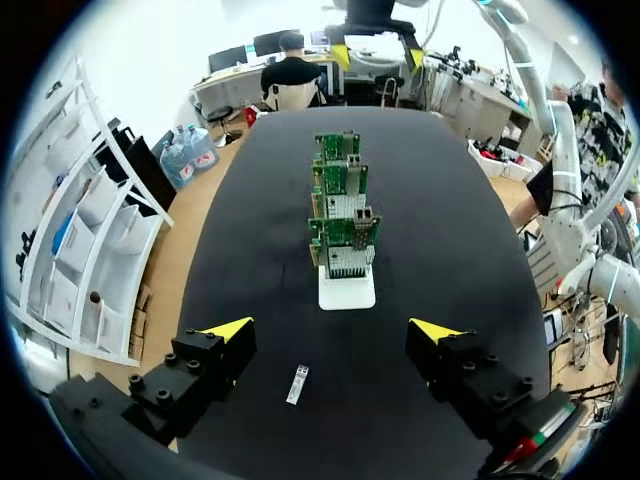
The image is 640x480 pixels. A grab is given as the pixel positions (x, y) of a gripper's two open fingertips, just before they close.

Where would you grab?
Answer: [[288, 379], [308, 385]]

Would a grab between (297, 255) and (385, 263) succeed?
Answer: No

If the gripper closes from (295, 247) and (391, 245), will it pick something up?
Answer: No

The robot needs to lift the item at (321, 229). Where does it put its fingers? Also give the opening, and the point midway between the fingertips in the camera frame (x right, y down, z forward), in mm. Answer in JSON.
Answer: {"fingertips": [[303, 228], [385, 235]], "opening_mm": 78, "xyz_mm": [14, -12, 198]}

